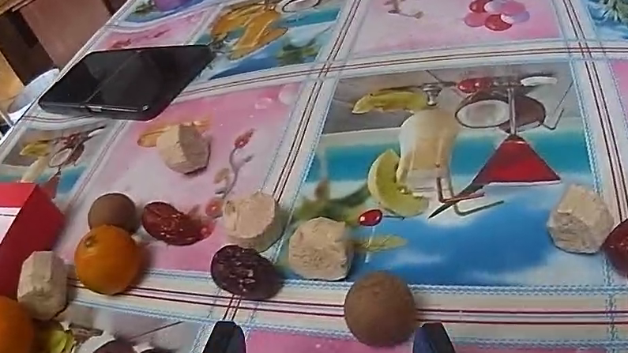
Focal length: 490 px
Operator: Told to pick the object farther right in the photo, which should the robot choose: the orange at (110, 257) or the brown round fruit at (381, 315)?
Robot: The brown round fruit
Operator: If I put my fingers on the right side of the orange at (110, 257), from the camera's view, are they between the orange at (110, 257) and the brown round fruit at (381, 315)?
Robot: Yes
